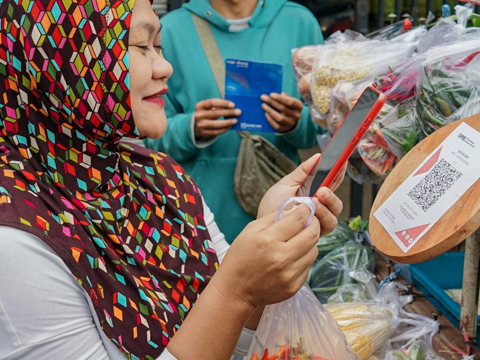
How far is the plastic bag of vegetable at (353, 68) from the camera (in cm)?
179.0
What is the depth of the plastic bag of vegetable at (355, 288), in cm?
186.1
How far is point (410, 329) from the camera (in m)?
1.631
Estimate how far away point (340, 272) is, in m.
2.006
